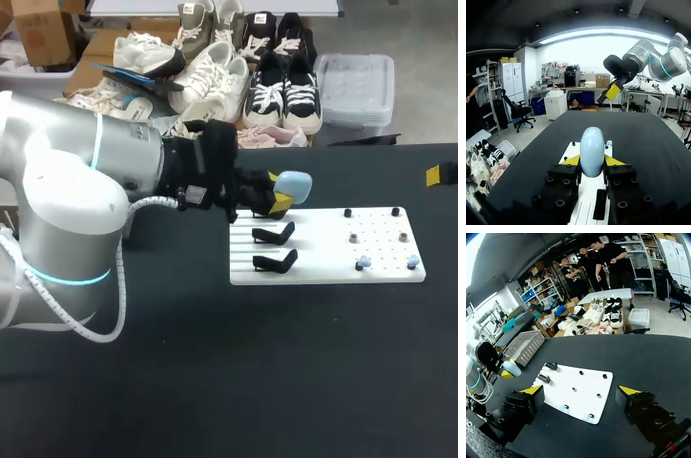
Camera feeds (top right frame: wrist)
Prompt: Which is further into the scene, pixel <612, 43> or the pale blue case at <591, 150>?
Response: Pixel <612, 43> lies farther out.

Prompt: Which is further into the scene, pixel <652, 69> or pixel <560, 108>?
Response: Pixel <560, 108> lies farther out.

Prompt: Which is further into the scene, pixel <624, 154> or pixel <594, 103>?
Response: Pixel <594, 103> lies farther out.

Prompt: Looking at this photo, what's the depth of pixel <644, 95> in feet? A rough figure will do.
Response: 8ft from the camera.

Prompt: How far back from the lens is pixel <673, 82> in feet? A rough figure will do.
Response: Pixel <673, 82> sits about 7ft away.

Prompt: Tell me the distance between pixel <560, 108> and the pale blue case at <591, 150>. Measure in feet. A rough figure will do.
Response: My estimate is 7ft.

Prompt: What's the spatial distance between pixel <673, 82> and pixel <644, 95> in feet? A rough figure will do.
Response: It's about 4ft.

